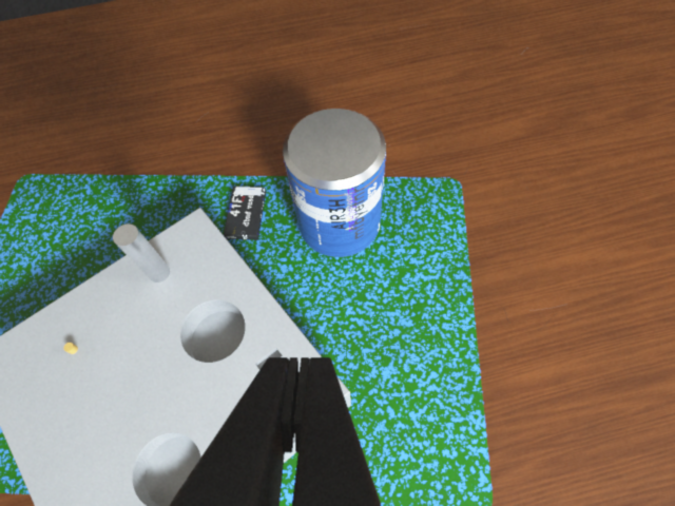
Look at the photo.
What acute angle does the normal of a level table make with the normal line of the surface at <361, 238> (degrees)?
90
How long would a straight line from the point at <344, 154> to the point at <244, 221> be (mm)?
139
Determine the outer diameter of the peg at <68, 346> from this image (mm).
6
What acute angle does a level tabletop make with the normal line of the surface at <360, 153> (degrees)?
90
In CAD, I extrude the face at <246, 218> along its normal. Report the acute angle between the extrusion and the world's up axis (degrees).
0
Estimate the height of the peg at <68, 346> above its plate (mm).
7
